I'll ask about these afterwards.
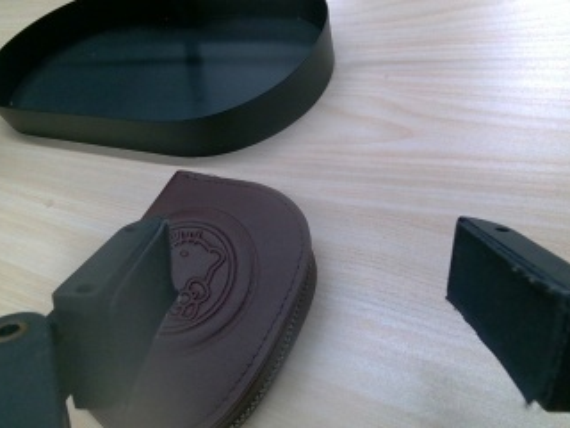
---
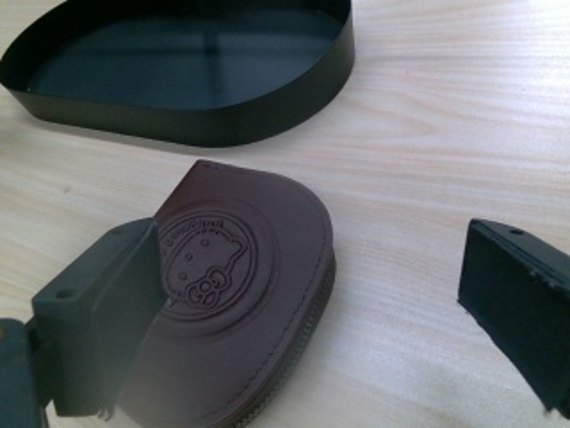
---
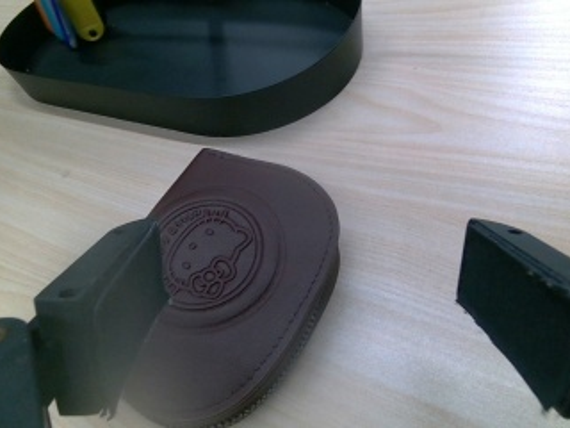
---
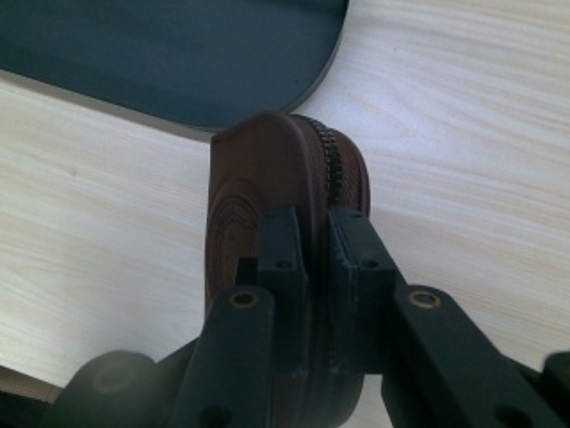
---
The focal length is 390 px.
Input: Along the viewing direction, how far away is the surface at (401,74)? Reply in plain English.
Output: The camera is 9.5 in from the surface at (401,74).
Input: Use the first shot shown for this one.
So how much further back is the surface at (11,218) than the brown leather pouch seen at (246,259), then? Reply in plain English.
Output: The surface at (11,218) is 3.5 in farther back.
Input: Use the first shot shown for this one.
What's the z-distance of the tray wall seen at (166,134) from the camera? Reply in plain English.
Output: Depth: 8.8 in.
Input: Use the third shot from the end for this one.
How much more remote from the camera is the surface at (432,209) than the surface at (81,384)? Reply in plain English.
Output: That's about 4.4 in.
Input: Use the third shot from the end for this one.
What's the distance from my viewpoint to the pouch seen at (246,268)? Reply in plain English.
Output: Around 5.9 in.
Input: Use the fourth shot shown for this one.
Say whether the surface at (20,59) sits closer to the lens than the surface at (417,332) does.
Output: no
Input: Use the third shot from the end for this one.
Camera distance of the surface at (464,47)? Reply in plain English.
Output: Depth: 9.3 in.
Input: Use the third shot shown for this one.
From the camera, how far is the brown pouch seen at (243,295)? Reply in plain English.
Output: About 5.6 in.
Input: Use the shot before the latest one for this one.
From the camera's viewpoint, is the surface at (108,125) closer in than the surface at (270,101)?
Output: no
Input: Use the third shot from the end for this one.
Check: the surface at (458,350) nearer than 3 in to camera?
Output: no
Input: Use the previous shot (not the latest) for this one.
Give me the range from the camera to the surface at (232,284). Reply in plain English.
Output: That's 5.7 in.
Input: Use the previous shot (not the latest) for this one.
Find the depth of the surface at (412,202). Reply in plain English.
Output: 7.2 in or so.
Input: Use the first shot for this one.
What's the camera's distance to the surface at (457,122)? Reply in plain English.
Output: I'd estimate 8.0 in.
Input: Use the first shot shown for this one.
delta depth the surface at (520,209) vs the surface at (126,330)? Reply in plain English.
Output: Just about 3.8 in.
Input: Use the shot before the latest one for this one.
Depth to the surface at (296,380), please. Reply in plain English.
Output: Close to 5.8 in.
